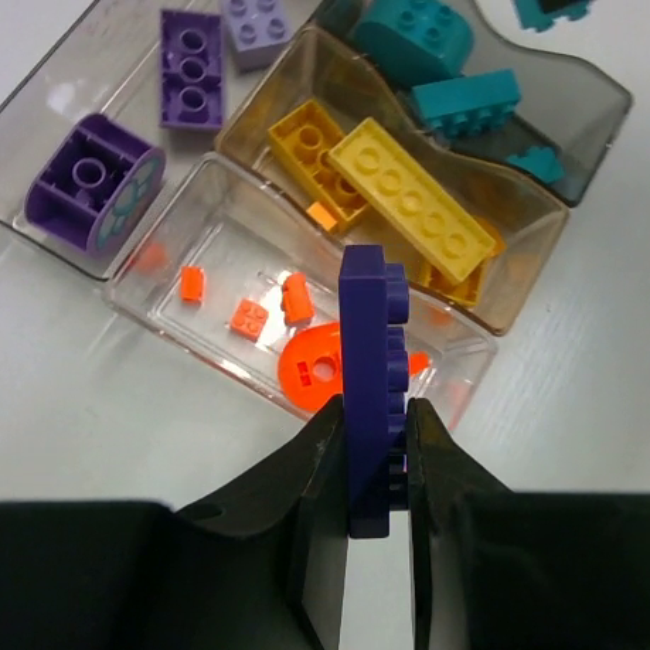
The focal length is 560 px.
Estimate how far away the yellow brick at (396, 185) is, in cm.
29.2
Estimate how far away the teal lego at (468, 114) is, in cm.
31.9
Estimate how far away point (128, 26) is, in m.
0.296
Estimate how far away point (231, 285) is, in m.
0.297
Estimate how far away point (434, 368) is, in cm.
31.9
